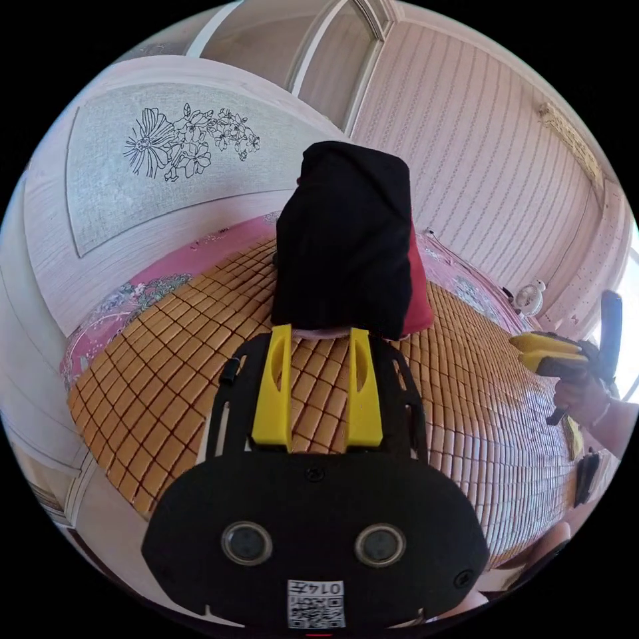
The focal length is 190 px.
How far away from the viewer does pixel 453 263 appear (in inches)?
42.80

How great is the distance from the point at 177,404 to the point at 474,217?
2.206 meters

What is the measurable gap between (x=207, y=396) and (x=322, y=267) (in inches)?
9.29

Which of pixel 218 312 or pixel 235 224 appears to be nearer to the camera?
pixel 218 312

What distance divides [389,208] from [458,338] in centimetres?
40.1

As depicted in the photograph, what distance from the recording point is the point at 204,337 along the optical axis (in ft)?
0.863

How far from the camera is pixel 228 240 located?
1.547 ft

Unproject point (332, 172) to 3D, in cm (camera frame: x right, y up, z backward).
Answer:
(1.7, 24.6, -24.2)

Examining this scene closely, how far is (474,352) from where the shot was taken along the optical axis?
1.395 feet

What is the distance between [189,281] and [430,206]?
6.296 ft

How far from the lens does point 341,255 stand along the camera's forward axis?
0.252m

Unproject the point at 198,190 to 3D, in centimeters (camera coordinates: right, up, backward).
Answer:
(-32.6, 35.6, -35.4)

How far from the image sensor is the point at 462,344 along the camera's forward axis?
1.420 feet

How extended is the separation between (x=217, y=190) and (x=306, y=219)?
1.309 ft

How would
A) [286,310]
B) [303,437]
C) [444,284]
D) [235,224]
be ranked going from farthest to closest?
[444,284], [235,224], [286,310], [303,437]

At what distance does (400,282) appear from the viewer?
259 mm

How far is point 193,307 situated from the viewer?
292 millimetres

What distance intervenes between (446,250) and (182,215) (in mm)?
1756

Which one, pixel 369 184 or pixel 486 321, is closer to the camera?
pixel 369 184

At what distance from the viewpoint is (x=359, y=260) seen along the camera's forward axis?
0.251 meters

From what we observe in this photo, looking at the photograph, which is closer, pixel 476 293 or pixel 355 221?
pixel 355 221

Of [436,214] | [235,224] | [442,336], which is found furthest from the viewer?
[436,214]

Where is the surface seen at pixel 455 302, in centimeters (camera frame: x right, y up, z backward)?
(51.6, 8.8, -61.2)
